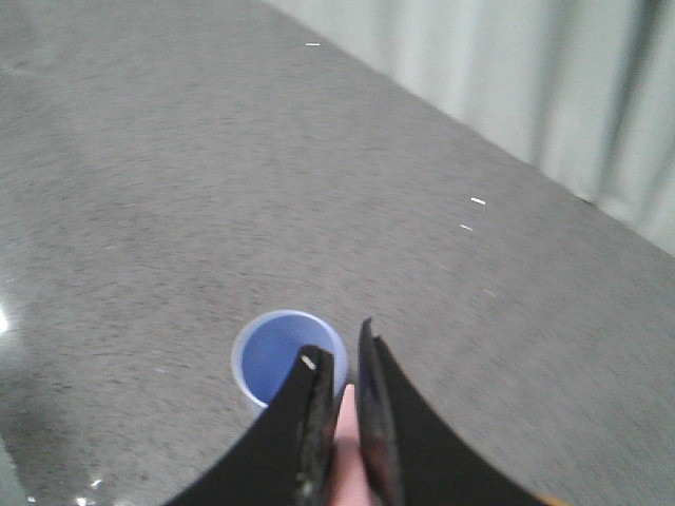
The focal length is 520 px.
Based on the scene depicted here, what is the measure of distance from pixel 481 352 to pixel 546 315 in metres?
0.088

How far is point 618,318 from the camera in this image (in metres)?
0.539

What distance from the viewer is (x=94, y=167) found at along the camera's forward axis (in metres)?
0.640

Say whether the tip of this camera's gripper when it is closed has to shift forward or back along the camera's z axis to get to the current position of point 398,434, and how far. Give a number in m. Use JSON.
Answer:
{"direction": "back", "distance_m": 0.040}

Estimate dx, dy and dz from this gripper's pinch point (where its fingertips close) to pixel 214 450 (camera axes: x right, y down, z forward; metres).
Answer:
(-0.103, 0.143, 0.319)

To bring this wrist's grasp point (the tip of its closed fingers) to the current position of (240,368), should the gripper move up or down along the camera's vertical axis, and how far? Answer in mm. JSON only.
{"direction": "down", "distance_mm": 60}

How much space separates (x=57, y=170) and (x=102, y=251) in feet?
0.492

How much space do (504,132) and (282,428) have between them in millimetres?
663

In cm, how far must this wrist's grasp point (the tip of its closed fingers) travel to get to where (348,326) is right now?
40.3

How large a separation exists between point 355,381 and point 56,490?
16.66 inches

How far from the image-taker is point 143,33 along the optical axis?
83.8 centimetres

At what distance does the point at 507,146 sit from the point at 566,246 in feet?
0.532

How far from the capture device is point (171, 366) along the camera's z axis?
481mm

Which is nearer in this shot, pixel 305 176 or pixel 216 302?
pixel 216 302

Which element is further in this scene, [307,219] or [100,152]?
[100,152]

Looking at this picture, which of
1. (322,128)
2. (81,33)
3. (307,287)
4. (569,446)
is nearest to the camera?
(569,446)

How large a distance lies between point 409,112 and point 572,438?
18.38 inches

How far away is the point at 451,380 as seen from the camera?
0.486m

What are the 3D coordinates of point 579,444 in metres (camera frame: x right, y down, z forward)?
(0.213, 0.177, 0.454)

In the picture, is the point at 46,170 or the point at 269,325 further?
the point at 46,170

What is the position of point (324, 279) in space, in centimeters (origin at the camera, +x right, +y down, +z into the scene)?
(-1.0, 4.2, 55.1)

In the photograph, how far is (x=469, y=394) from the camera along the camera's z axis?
47.8 cm

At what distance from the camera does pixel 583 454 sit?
1.472 feet

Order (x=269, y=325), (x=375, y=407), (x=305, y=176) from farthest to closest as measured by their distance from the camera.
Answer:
1. (x=305, y=176)
2. (x=269, y=325)
3. (x=375, y=407)

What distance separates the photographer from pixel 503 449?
449mm

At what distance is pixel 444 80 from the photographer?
2.324ft

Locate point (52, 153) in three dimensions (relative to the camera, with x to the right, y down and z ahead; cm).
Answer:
(-35.1, -10.9, 65.2)
